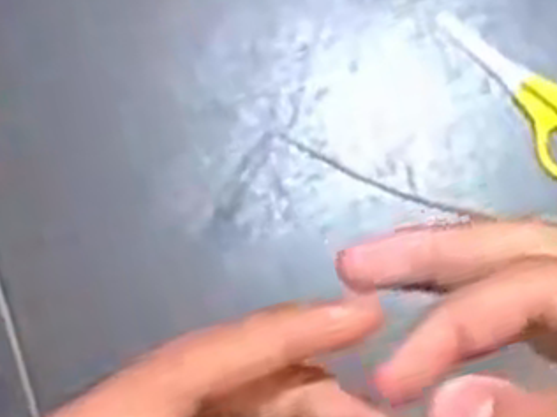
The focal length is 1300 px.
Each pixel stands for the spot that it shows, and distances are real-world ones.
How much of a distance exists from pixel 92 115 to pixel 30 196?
0.06 metres

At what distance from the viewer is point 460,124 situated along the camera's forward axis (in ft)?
2.25

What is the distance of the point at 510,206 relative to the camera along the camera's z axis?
67.6 centimetres

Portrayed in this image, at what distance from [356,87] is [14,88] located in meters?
0.18

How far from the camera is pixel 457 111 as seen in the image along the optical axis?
2.259ft

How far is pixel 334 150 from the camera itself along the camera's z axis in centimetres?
69.0

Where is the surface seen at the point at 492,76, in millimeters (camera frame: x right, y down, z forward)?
(115, -71, 689)

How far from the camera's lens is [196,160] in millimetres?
700

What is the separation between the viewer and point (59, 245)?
69.0 centimetres

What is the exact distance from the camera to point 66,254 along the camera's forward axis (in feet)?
2.26

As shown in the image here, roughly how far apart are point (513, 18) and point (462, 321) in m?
0.41

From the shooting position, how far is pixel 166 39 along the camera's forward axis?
0.71 meters

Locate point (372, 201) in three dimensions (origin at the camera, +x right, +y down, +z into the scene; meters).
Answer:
(0.050, -0.004, 0.681)

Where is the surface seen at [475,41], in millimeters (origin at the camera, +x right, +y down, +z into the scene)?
(106, -91, 694)

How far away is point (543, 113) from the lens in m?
0.68
